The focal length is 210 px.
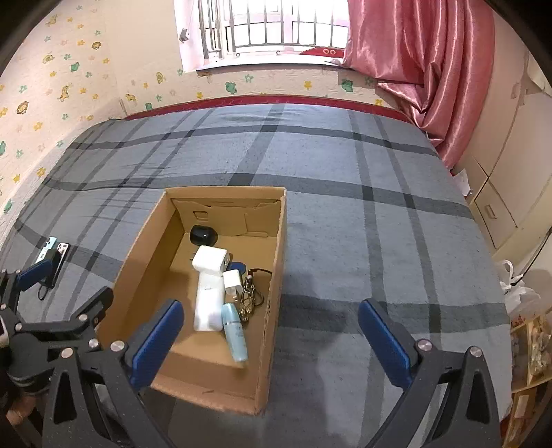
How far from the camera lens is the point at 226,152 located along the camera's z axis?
0.596 metres

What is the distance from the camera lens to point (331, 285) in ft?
1.086

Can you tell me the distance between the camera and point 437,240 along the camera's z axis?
1.200 feet

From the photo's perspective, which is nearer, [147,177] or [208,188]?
[208,188]

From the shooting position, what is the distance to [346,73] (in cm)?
86.8

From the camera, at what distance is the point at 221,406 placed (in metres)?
0.141

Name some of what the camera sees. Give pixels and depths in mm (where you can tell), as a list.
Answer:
- cardboard box [276, 241]
- bed [345, 207]: 438 mm

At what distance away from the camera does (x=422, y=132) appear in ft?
2.168

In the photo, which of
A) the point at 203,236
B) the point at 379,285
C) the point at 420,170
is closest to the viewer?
the point at 379,285

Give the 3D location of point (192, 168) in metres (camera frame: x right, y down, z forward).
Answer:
(-0.232, -0.205, 0.563)

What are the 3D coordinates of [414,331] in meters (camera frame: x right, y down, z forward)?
(0.228, 0.149, 0.262)

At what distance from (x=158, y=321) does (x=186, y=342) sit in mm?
243

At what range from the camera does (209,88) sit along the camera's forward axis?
106.9 cm

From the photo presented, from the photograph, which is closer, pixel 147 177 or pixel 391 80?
pixel 147 177

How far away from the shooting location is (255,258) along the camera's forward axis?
372mm

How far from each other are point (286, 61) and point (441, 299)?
1.279 metres

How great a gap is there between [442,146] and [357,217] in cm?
112.1

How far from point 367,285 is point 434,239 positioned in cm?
21.6
